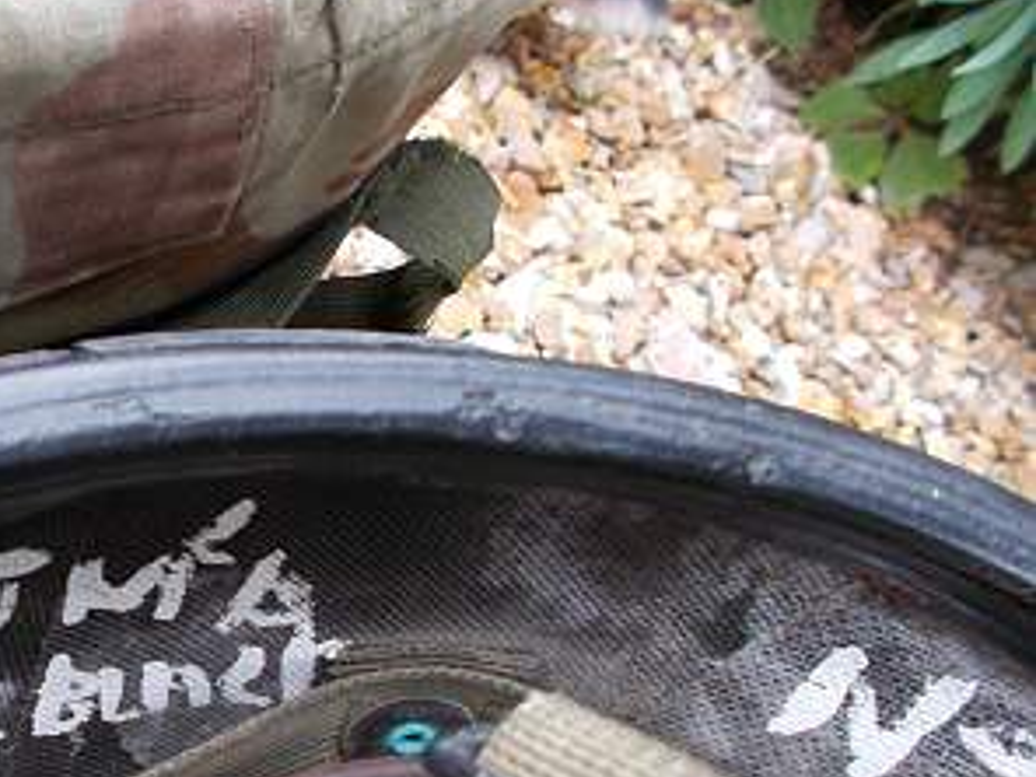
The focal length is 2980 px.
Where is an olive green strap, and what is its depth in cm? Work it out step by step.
Location: (393, 211)
Edge pixels: (162, 327), (495, 187)
Apparent size = sqrt((495 - 162)^2 + (327 - 187)^2) = 361 px
Physical size ≈ 5.1 cm
Depth = focal length * physical size / apparent size = 2980 * 5.1 / 361 = 42.1 cm
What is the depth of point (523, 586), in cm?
32.1
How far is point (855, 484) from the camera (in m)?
0.308
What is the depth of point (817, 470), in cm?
30.8
